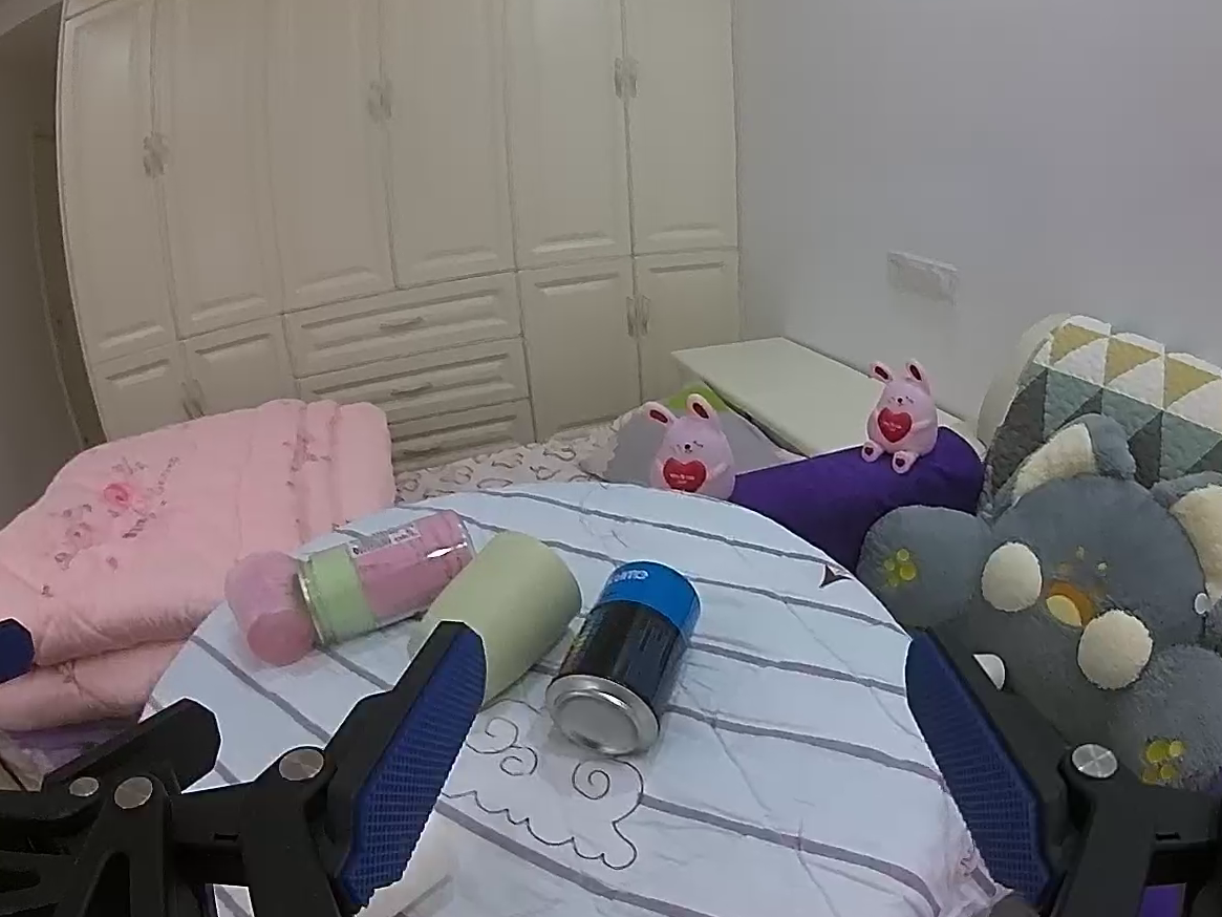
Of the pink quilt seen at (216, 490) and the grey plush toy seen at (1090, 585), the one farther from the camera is the pink quilt.
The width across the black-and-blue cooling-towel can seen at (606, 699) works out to 57 mm.
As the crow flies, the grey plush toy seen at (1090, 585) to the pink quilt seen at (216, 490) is 1427 mm.
